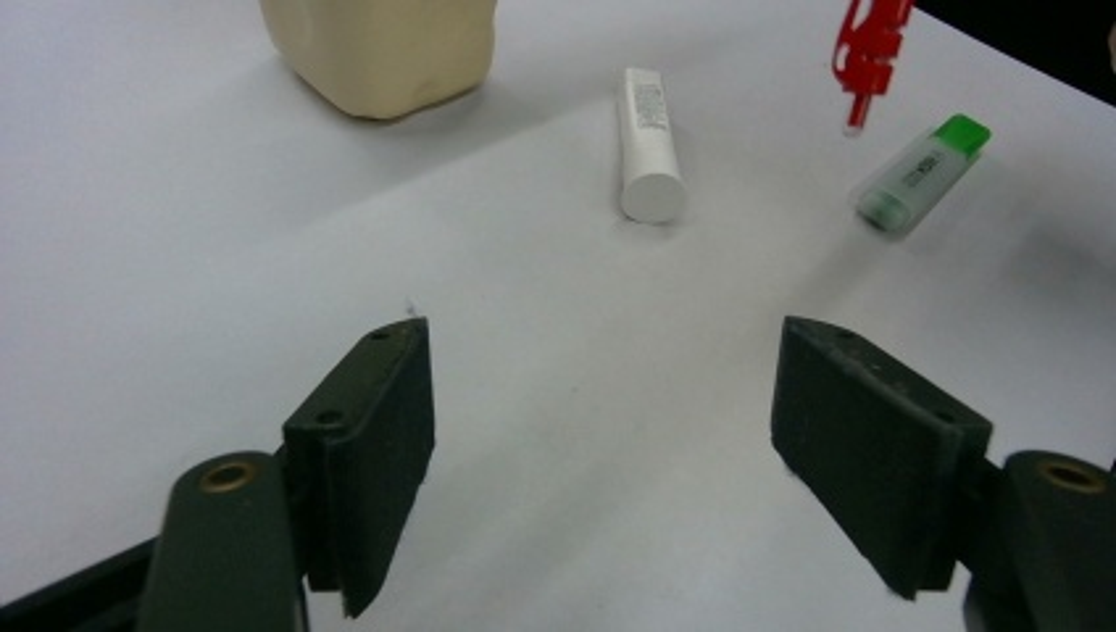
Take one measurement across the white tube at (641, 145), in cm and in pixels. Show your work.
Physical size ≈ 2.1 cm
Edges: (623, 146), (673, 145)
Size in pixels = √((673 − 623)² + (146 − 145)²) = 50 px
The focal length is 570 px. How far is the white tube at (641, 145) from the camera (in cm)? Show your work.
Depth = focal length × physical size ÷ size in pixels = 570 × 2.1 ÷ 50 = 23.9 cm
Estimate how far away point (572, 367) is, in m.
0.198
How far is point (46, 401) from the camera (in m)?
0.161
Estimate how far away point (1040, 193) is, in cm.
31.6
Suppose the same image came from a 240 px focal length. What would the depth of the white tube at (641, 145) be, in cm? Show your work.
Depth = focal length × physical size ÷ size in pixels = 240 × 2.1 ÷ 50 = 10.1 cm
